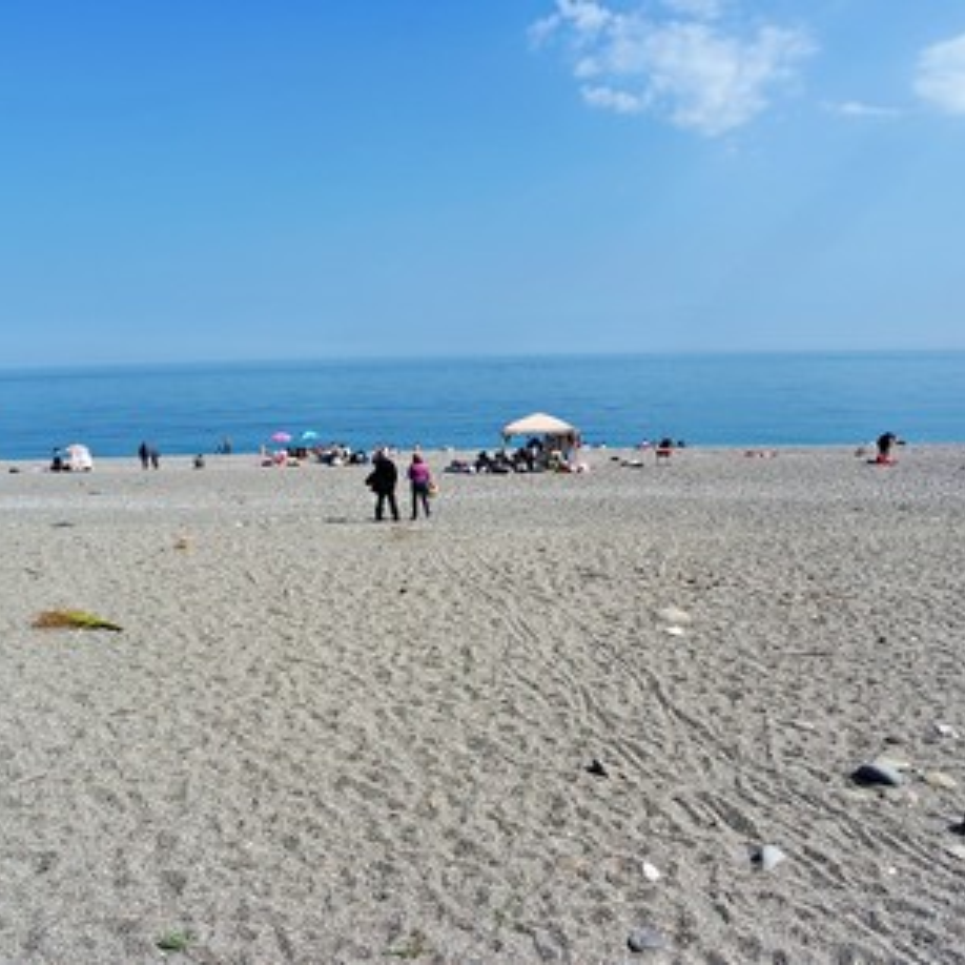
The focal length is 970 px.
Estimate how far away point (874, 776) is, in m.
7.351
